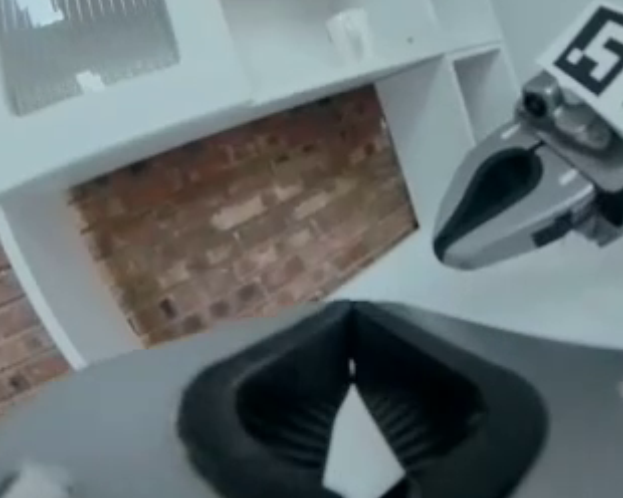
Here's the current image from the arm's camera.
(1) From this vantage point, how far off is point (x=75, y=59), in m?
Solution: 0.223 m
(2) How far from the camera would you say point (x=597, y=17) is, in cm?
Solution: 10.2 cm
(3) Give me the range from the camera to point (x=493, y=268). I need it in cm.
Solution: 68.3 cm
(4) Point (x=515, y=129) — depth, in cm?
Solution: 18.4 cm
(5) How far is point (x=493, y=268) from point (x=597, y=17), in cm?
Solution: 66.4 cm
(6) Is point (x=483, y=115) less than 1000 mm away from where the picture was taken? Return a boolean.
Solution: true
